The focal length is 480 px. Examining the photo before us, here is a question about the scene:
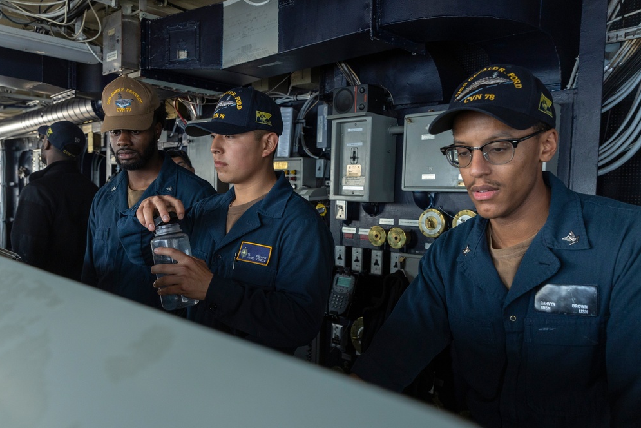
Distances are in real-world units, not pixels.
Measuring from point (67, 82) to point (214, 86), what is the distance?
5.13ft

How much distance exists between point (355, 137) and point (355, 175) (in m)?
0.24

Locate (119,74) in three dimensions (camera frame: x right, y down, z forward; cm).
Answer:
(-156, -108, 372)

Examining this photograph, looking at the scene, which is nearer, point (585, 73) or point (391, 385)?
point (391, 385)

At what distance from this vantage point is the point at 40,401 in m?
0.36

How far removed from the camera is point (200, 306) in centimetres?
158

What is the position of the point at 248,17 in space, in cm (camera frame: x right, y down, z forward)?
(-44, -121, 295)

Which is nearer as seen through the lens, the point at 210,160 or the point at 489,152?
the point at 489,152

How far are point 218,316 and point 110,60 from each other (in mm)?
2879

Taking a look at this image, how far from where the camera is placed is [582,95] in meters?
2.26

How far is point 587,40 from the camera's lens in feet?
7.20

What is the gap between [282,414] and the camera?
0.29 meters

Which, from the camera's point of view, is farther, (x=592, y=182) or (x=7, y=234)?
(x=7, y=234)

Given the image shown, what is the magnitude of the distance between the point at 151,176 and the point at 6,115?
7.22 meters

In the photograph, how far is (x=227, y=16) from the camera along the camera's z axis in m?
3.08

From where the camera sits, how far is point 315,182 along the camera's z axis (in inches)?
147

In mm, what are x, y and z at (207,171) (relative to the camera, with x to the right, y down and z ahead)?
(-1024, -387, 4339)

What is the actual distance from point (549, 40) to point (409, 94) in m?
0.90

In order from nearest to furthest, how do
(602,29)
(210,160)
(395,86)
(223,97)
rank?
(223,97) < (602,29) < (395,86) < (210,160)

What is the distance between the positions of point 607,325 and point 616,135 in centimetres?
165

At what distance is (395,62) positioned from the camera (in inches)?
122

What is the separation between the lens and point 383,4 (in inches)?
91.4

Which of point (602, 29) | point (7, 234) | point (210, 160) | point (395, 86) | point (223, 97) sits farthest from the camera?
point (7, 234)
